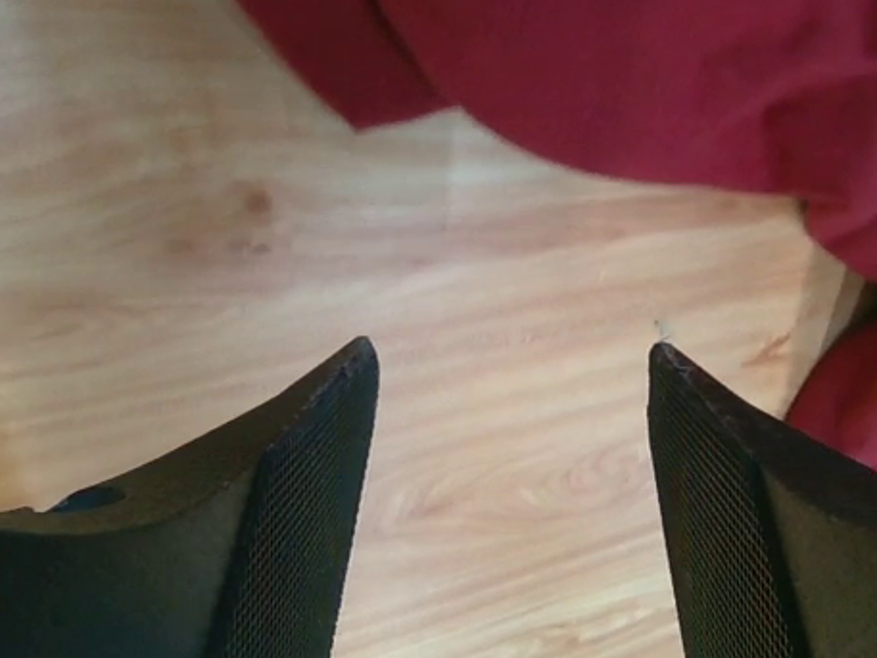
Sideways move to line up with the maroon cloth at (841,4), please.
right 78 millimeters
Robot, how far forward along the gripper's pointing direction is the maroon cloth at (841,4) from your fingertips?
80 millimeters
